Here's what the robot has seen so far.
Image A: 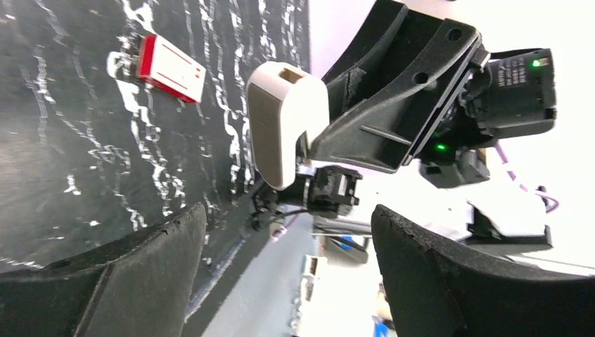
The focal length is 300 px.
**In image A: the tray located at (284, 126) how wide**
around 4.1 centimeters

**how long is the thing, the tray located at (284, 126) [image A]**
around 6.0 centimeters

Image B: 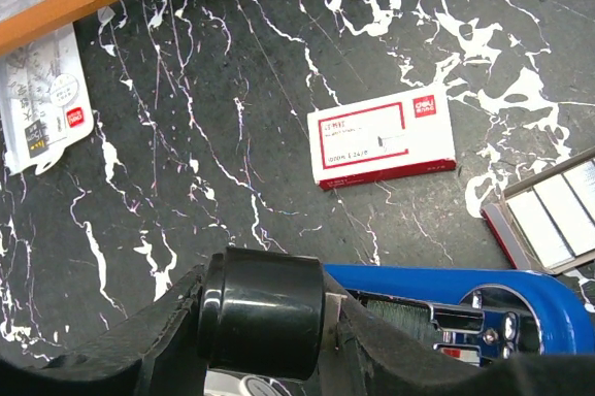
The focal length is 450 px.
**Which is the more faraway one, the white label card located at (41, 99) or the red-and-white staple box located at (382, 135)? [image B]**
the white label card

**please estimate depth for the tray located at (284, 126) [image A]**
around 13.8 centimeters

